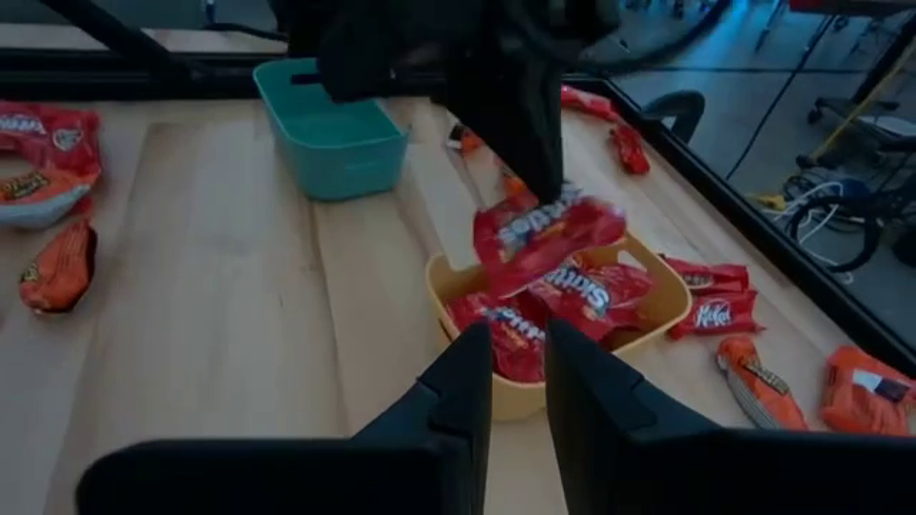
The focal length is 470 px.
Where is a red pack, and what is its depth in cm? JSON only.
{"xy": [530, 235], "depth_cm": 23.8}
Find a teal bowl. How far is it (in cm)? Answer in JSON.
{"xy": [329, 149], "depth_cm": 34.7}
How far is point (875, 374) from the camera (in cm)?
31.8
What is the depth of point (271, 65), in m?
0.42
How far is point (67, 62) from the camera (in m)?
0.46
